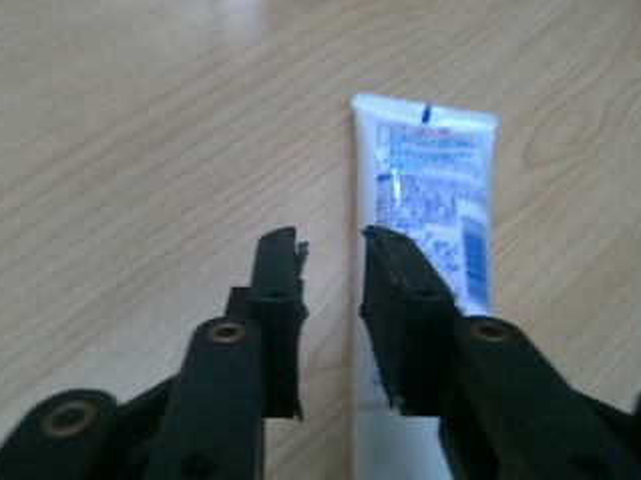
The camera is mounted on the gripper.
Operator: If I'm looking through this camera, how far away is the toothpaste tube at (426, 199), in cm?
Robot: 15.1cm
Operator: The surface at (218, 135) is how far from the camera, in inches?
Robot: 7.2in
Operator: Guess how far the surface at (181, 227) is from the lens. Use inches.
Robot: 6.5in
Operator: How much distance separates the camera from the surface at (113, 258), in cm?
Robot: 15.7cm
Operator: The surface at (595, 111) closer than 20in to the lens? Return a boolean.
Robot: true
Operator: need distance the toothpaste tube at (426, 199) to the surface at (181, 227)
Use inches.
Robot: 3.6in
